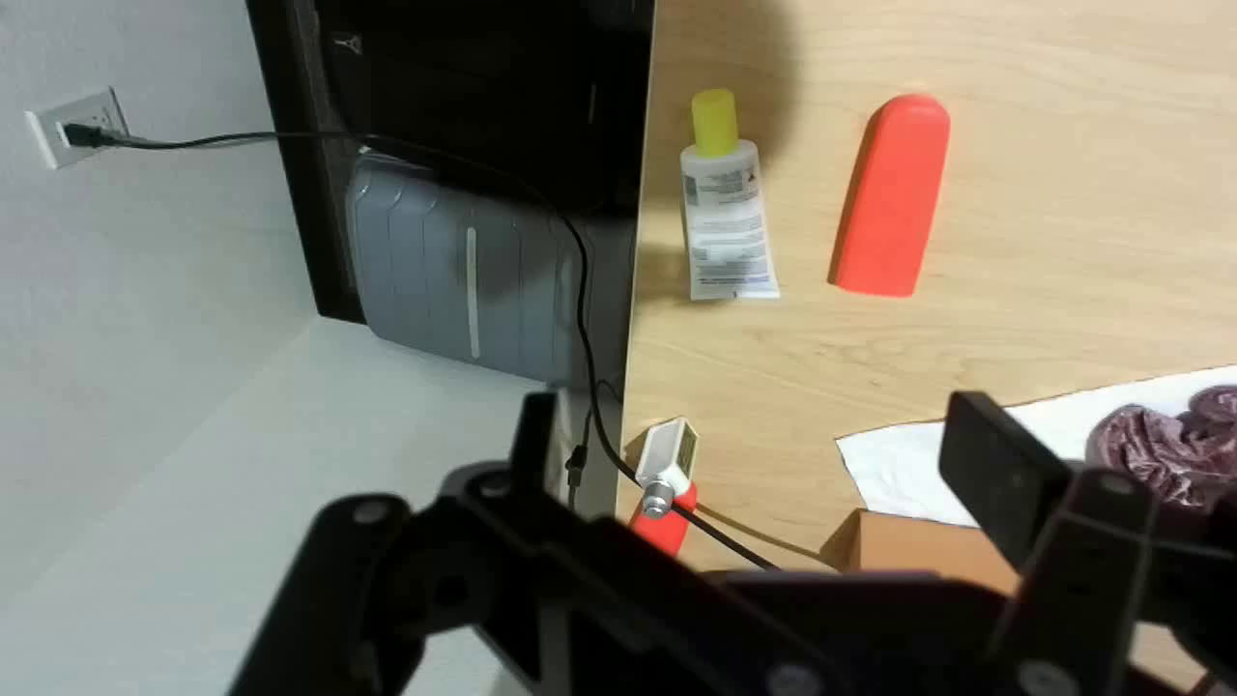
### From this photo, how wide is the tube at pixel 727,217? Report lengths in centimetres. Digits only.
4.2

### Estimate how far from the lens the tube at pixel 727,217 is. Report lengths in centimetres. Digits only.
38.5

